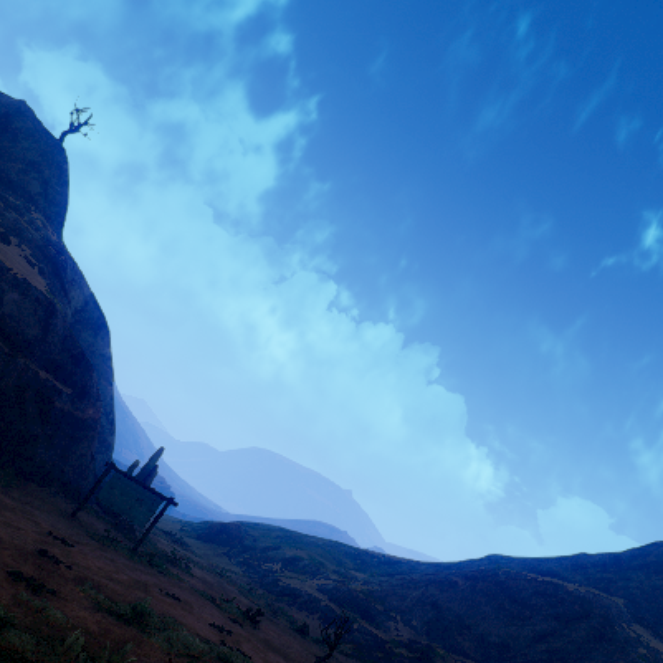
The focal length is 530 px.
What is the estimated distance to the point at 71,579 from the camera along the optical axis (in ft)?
35.1

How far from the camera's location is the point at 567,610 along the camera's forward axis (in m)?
29.9

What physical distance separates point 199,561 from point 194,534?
18.4m

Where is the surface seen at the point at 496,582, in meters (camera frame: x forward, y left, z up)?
(34.79, -11.81, -17.89)

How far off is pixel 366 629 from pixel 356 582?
12.3 metres

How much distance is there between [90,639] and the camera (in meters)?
7.81

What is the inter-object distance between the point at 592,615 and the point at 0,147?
165 ft

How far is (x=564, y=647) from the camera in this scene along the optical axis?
89.3 ft

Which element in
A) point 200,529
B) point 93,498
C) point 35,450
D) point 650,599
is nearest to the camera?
point 35,450

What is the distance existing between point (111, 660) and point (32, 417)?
17.7 meters

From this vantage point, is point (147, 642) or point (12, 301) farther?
point (12, 301)

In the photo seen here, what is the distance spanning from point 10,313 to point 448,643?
29138mm

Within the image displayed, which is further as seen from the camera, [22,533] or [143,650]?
[22,533]

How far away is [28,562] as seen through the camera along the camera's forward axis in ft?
32.8

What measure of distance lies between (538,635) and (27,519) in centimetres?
2838

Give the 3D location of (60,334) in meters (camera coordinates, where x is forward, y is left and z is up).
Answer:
(26.80, 12.40, -0.39)

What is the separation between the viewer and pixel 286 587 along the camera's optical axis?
34.4m

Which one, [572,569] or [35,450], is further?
[572,569]

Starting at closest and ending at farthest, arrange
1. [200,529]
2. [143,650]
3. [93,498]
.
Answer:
[143,650] → [93,498] → [200,529]

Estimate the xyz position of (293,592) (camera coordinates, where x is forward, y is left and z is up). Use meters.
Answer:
(33.34, 2.22, -16.99)

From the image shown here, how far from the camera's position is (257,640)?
1561 centimetres

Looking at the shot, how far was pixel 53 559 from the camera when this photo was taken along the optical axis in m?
11.2

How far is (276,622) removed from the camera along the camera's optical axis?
23.8 meters
